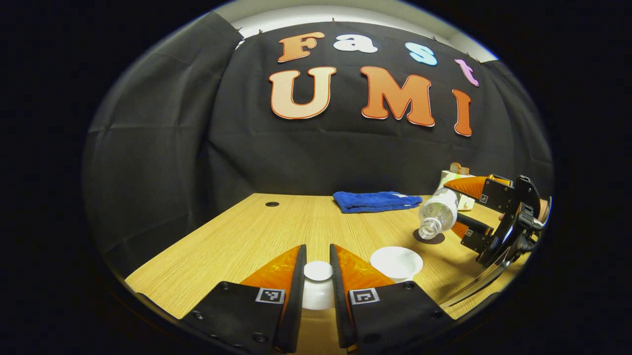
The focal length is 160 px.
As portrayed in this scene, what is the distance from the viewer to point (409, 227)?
36.8 cm

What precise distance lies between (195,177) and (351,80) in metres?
0.814

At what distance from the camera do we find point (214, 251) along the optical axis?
23.6 centimetres

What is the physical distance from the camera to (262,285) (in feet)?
0.248

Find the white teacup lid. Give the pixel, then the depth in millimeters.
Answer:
(317, 277), 93 millimeters

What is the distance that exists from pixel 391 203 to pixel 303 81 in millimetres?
677

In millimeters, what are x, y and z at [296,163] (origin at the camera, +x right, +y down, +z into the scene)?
(-77, -84, 644)

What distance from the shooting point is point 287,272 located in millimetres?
94

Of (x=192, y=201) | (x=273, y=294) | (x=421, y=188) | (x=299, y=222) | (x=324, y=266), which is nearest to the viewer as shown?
(x=273, y=294)

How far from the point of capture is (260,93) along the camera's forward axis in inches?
23.80

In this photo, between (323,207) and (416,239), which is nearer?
(416,239)

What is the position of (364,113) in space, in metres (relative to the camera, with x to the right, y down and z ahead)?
(0.198, -0.311, 0.559)

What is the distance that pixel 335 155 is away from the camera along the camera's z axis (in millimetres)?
616

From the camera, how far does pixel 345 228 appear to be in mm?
390

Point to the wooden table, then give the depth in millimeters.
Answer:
(237, 237), 309 millimeters

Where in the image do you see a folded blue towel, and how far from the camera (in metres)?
(377, 201), 0.517 metres

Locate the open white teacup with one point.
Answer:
(397, 261)

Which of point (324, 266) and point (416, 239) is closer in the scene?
point (324, 266)

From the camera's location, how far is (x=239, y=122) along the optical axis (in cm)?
61.9

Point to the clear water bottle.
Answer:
(438, 212)

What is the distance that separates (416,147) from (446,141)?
18.3 centimetres

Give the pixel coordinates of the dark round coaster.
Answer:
(428, 238)

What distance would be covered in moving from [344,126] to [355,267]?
0.590 m
